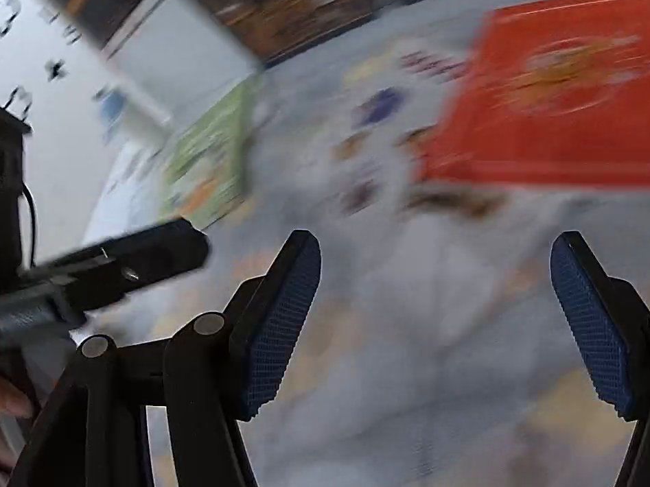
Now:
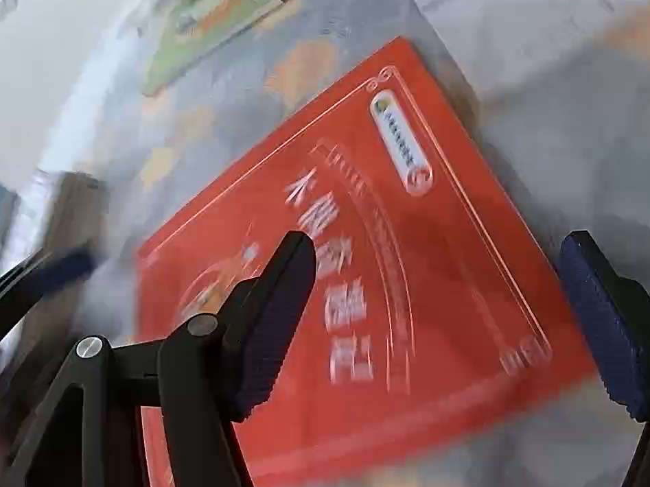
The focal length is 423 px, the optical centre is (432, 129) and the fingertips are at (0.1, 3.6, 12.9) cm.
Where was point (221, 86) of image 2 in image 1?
[205, 275]
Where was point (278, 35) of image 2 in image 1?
[242, 235]
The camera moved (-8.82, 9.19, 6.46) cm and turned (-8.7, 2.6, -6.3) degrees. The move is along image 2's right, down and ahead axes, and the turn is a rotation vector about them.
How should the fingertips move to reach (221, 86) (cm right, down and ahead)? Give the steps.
Same point in image 1: (205, 275)
Lens distortion: too large to triangulate
Depth by eye ≈ 28.8 cm
Right of the camera ≈ -15.9 cm
Down from the camera ≈ -3.2 cm
From the fingertips = (right, down, depth) − fingertips = (-15.9, -3.2, 28.8) − (0.1, 3.6, 12.9) = (-16.0, -6.8, 15.9) cm
Would the fingertips close on that exact spot? no
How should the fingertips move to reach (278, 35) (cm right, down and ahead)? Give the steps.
Same point in image 1: (242, 235)
Lens distortion: too large to triangulate
Depth by eye ≈ 28.9 cm
Right of the camera ≈ -11.3 cm
Down from the camera ≈ -6.9 cm
From the fingertips = (right, down, depth) − fingertips = (-11.3, -6.9, 28.9) − (0.1, 3.6, 12.9) = (-11.4, -10.5, 16.0) cm
Would the fingertips close on that exact spot? no
